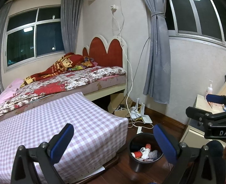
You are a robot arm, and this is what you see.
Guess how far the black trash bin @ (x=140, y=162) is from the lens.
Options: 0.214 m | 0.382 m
0.382 m
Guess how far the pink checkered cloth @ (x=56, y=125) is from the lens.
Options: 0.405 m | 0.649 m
0.405 m
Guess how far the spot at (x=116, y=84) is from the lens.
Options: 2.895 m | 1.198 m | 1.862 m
1.198 m
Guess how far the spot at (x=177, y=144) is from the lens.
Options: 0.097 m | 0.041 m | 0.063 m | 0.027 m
0.063 m
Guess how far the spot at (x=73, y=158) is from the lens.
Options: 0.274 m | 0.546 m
0.274 m
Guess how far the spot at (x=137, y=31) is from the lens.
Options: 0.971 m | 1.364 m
0.971 m
